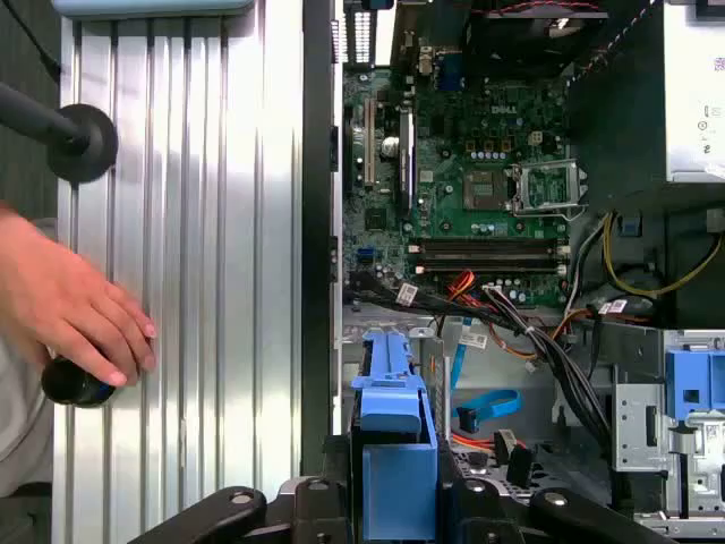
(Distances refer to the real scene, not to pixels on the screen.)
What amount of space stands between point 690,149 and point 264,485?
1.585ft

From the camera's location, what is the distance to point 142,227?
0.477 metres

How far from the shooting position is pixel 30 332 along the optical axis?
414mm

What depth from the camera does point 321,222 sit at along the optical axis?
11.84 inches

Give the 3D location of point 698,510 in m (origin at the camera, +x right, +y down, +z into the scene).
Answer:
(0.234, 0.162, 0.308)

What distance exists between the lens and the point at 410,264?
0.449 metres

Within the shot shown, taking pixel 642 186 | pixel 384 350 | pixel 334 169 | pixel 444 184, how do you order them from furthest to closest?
1. pixel 444 184
2. pixel 642 186
3. pixel 334 169
4. pixel 384 350

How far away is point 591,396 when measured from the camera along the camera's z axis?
1.174 feet

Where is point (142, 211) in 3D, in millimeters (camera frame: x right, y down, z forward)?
(-233, -70, 478)

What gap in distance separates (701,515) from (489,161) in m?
0.336

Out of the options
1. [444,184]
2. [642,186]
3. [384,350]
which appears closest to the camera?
[384,350]

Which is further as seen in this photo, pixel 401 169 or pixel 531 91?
pixel 531 91

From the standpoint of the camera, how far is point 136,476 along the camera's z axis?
471 mm

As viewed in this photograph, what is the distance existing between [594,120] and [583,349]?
0.215 m

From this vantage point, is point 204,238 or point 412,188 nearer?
point 412,188

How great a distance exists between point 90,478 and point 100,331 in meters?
0.173

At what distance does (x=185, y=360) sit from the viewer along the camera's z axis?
475mm

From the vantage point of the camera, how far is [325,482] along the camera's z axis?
0.114m

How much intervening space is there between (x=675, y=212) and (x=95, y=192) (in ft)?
1.959

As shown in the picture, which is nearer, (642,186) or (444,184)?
(642,186)

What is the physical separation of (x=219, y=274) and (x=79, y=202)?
17.1cm

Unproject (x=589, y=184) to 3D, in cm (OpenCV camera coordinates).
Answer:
(21.8, -8.8, 42.4)

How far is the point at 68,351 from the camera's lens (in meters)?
0.407
